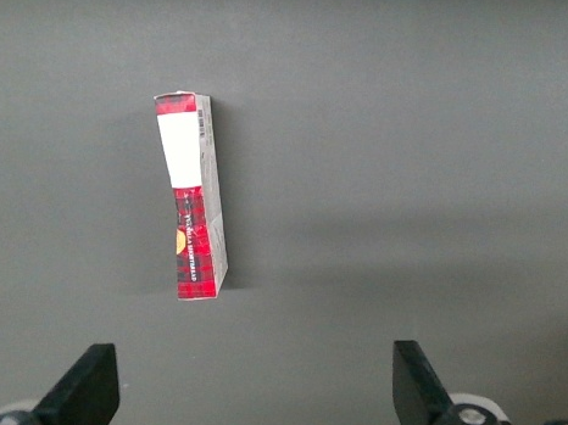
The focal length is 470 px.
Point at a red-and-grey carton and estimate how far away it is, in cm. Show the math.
Pixel: (193, 196)
Endpoints: (181, 91), (204, 298)
Size in the image = √((204 − 181)² + (298 − 91)²) = 208 px
Physical size ≈ 21.2 cm
Distance = focal length × physical size ÷ size in the image = 470 × 21.2 ÷ 208 = 47.9 cm
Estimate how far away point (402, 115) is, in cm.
51.5
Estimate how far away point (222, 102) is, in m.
0.511
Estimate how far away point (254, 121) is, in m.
0.515
